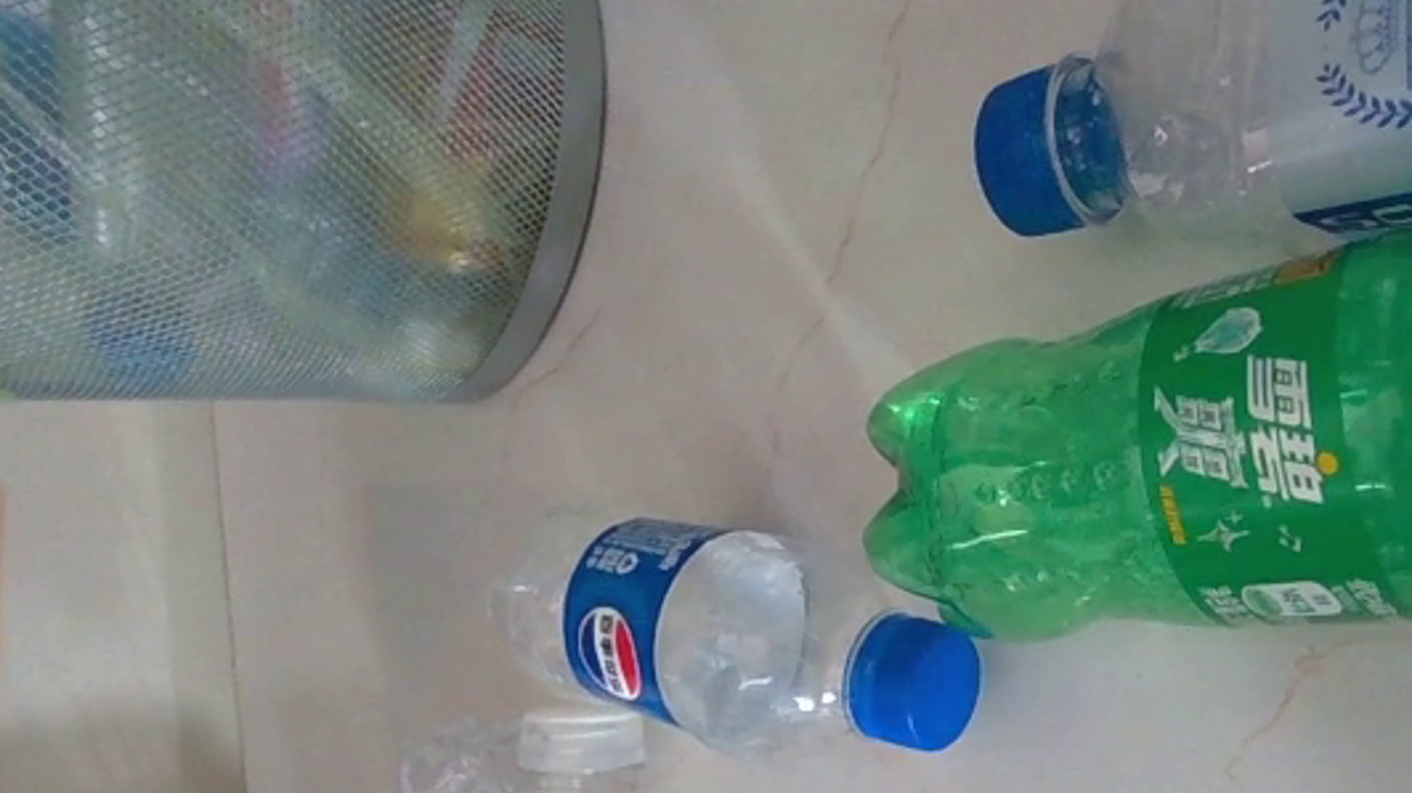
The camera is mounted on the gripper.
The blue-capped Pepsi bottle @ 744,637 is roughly 2.3 in across.
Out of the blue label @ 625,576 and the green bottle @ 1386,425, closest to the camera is the green bottle.
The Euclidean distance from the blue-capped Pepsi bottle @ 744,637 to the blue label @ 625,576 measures 1.7 in.
